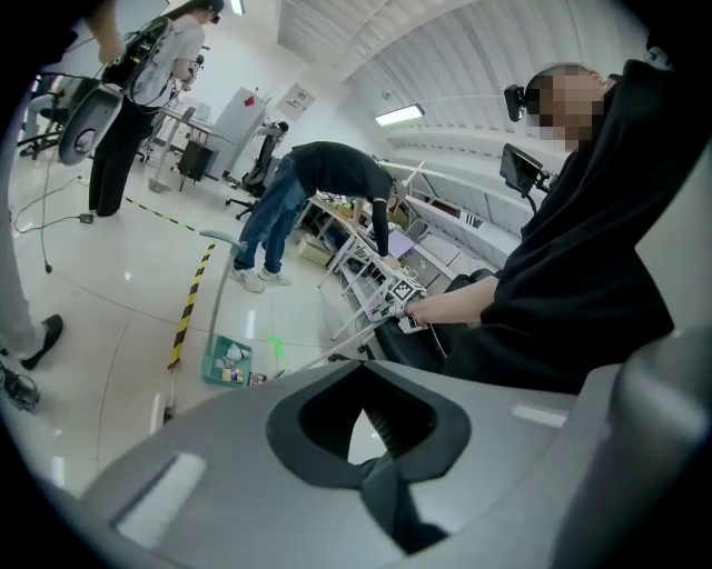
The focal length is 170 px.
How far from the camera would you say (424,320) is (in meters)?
0.445

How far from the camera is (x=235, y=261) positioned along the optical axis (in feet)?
3.261

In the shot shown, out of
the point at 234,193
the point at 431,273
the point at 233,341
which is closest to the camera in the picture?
the point at 233,341

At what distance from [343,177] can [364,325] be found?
141.9 cm

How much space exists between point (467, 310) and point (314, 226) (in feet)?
12.184

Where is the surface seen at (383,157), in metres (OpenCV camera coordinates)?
(0.585, -2.884, 3.328)

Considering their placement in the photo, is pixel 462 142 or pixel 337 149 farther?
pixel 462 142

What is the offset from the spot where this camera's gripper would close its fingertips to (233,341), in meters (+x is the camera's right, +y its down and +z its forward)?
(-0.628, 0.245, 0.587)

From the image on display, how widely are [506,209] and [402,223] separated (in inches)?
53.42

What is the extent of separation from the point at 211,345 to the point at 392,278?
1.065 meters

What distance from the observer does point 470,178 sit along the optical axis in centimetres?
207.0

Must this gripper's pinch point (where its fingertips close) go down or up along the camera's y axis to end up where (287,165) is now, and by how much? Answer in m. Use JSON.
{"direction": "up", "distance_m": 0.669}

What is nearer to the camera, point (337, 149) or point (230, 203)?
point (337, 149)

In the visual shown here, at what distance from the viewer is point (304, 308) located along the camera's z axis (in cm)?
138.0

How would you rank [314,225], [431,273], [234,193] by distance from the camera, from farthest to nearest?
[314,225]
[431,273]
[234,193]

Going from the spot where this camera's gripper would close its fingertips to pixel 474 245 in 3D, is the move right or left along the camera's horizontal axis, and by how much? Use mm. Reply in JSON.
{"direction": "right", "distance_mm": 1174}

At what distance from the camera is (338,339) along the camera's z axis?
1367mm

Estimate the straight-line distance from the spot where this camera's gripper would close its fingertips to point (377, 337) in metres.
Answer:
0.811

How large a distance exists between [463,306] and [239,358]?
0.956 m

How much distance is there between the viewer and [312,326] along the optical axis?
4.197 feet

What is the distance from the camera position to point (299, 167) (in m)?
0.753

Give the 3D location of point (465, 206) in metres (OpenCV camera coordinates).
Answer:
(1.369, -0.967, 1.816)

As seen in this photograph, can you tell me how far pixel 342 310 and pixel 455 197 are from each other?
1996 mm

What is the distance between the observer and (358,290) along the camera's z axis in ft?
6.282

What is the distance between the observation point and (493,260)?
4.505 ft

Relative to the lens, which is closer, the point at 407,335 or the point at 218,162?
the point at 407,335

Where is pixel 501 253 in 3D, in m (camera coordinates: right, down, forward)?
(1.148, -0.225, 1.097)
